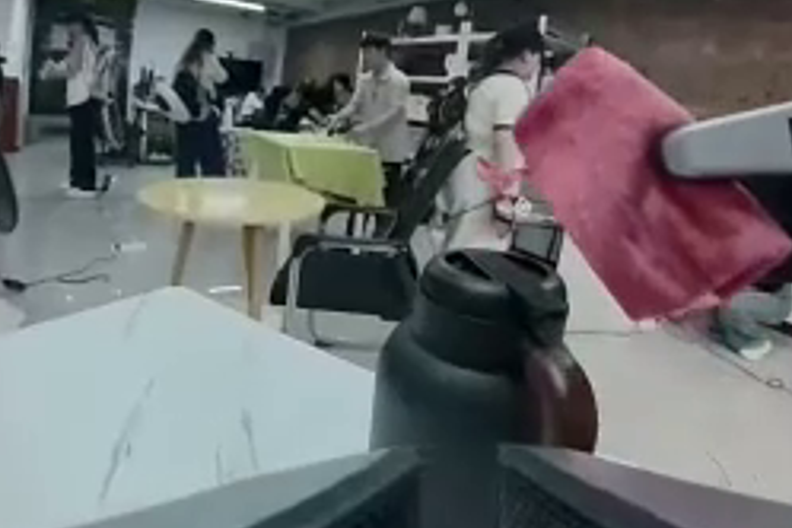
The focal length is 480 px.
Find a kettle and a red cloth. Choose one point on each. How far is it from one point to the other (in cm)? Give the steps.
Kettle: at (475, 373), depth ≈ 26.0 cm
Red cloth: at (666, 246), depth ≈ 23.5 cm
Gap in the image plane ≈ 12.2 cm
Depth gap = 26.0 − 23.5 = 2.5 cm
Distance = √(gap in the image plane² + depth gap²) = √(12.2² + 2.5²) = 12.5 cm
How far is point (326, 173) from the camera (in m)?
2.751
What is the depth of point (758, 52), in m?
3.072
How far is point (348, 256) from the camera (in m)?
1.577
